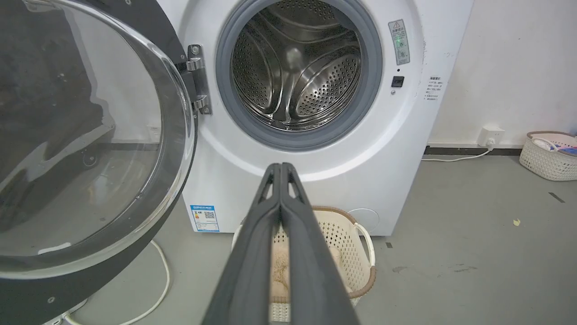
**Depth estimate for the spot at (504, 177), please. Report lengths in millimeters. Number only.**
955

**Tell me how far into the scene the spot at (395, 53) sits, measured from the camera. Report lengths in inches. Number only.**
16.7

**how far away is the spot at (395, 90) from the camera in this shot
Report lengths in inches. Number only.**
18.1

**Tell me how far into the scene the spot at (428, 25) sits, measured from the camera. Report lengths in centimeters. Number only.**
38.1

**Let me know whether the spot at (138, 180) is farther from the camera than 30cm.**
Yes.

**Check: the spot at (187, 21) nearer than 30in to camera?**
Yes.

